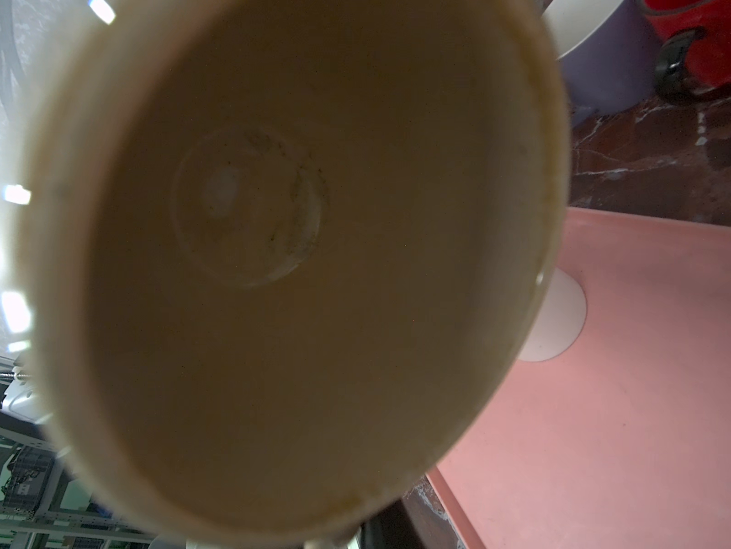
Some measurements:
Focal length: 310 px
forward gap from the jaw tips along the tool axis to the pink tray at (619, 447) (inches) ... 2.7
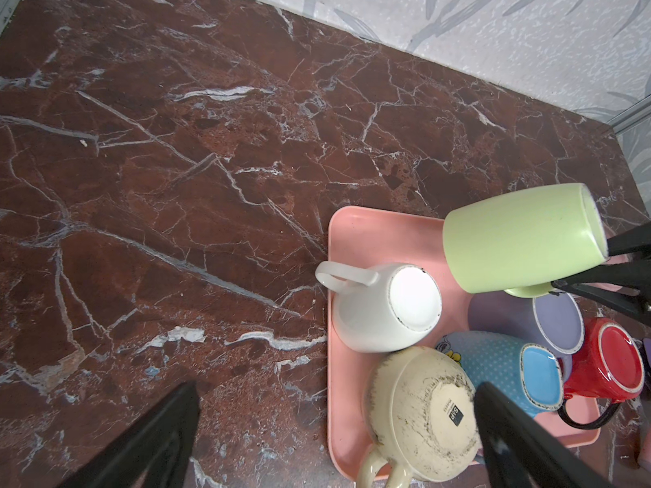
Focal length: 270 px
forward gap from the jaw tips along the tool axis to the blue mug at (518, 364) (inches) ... 4.2
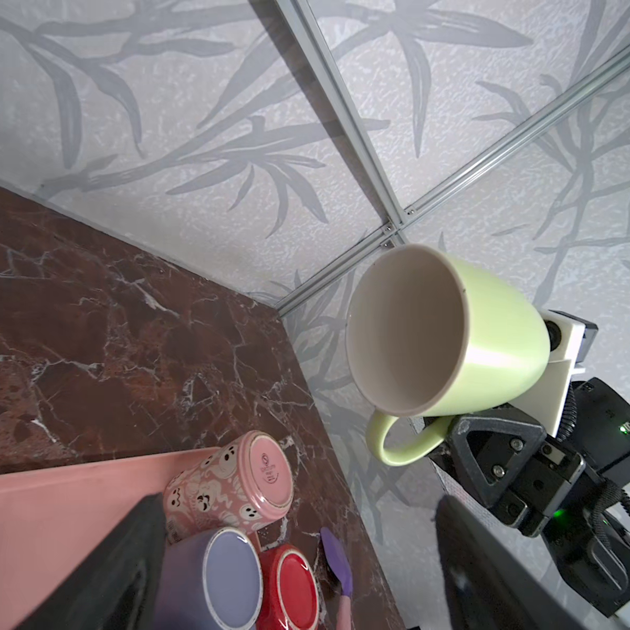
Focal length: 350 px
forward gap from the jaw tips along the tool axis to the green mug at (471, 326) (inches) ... 2.7
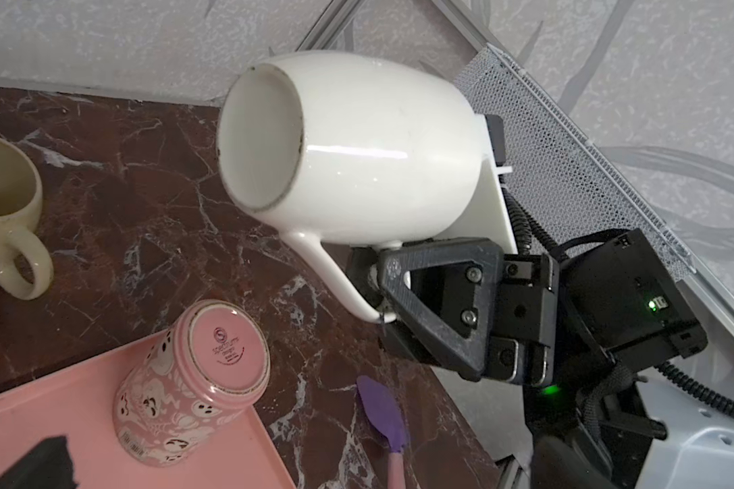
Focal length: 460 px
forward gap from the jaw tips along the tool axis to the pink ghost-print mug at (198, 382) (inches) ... 6.8
